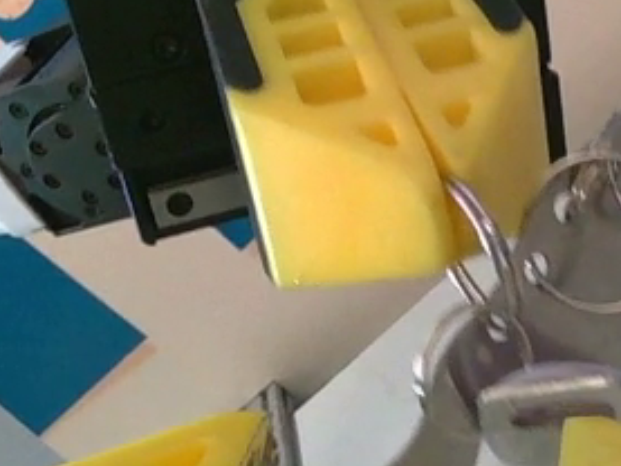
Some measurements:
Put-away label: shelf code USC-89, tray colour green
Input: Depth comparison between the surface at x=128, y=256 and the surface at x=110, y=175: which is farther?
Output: That would be the surface at x=128, y=256.
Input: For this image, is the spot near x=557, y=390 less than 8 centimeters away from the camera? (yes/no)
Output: No
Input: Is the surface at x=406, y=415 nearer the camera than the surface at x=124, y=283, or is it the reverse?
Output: I'd say the surface at x=406, y=415.
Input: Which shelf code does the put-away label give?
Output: USC-89
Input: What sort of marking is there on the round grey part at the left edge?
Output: It is dotted with small, dark round spots that look like screws or holes.
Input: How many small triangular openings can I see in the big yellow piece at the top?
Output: Two
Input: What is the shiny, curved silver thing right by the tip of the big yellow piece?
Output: A metal ring
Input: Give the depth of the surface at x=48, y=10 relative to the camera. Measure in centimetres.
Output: The depth is 74.2 centimeters.
